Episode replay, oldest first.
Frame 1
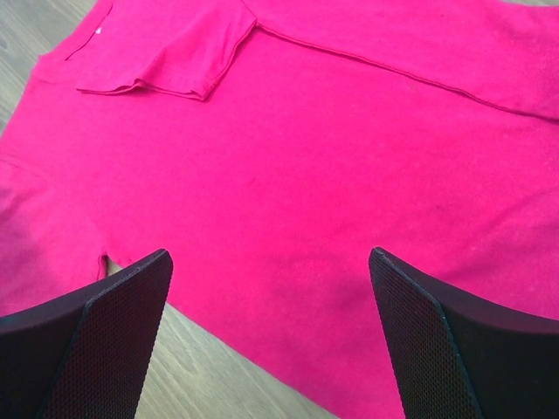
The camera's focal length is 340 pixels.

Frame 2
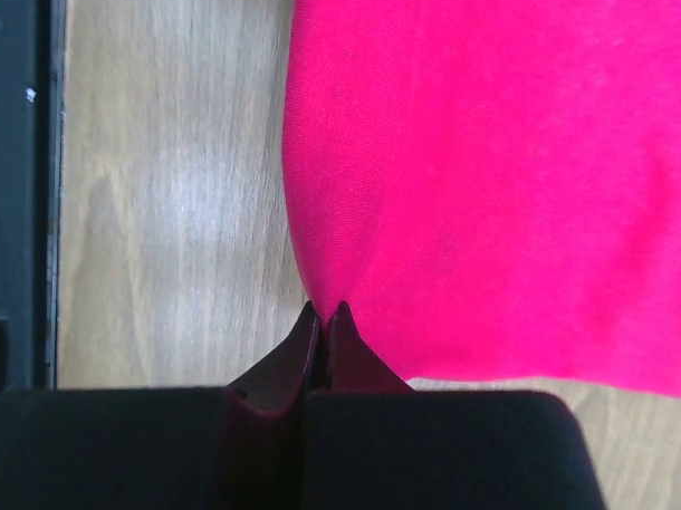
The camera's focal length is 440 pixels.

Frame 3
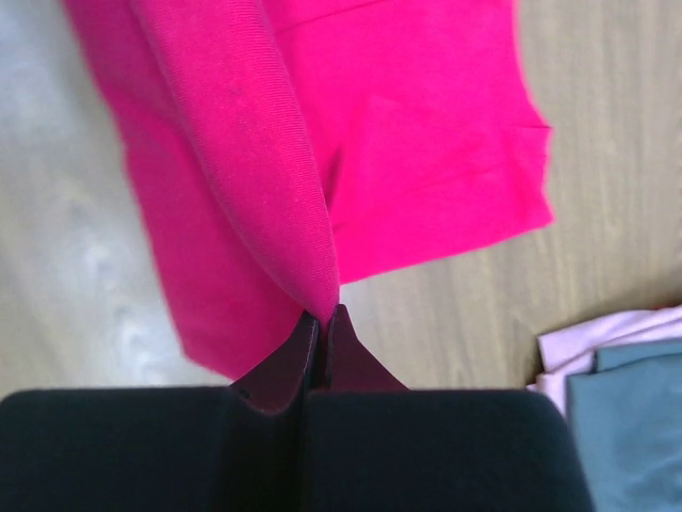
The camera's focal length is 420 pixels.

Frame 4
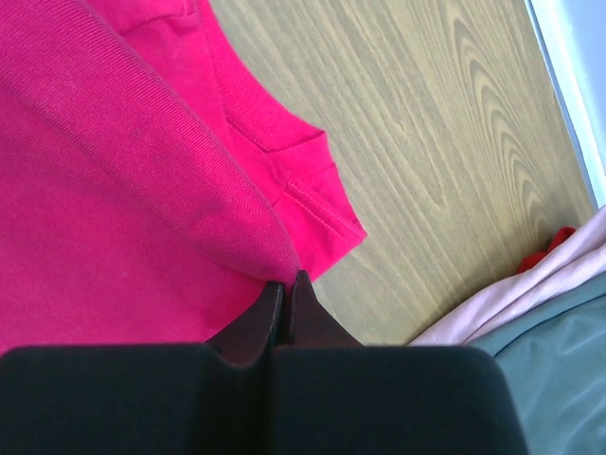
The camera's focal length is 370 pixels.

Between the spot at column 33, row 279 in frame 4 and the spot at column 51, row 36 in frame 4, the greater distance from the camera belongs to the spot at column 33, row 279 in frame 4.
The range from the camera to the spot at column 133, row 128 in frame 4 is 11.0 cm.
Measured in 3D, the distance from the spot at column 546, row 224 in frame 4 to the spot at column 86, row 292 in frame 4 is 34.6 cm.
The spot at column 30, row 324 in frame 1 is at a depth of 7.3 cm.
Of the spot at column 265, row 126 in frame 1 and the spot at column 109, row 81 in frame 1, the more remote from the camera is the spot at column 109, row 81 in frame 1.
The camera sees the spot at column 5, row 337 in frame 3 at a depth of 23.8 cm.
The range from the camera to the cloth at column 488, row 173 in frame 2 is 17.4 cm.
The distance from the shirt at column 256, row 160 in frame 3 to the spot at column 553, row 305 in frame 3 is 31.1 cm.
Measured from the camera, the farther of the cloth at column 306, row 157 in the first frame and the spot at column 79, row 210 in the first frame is the spot at column 79, row 210 in the first frame.
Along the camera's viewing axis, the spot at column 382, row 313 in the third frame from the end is 18.5 cm out.
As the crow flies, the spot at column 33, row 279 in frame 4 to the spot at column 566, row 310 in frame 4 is 32.6 cm.
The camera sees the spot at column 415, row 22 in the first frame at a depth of 30.4 cm.
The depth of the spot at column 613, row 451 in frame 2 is 22.5 cm.
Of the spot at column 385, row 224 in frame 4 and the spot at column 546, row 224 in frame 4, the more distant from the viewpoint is the spot at column 546, row 224 in frame 4.
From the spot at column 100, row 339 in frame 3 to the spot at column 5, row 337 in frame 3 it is 4.9 cm.
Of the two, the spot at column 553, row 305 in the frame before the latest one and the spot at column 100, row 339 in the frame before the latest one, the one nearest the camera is the spot at column 100, row 339 in the frame before the latest one.
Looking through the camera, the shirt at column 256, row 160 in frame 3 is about 12.8 cm away.
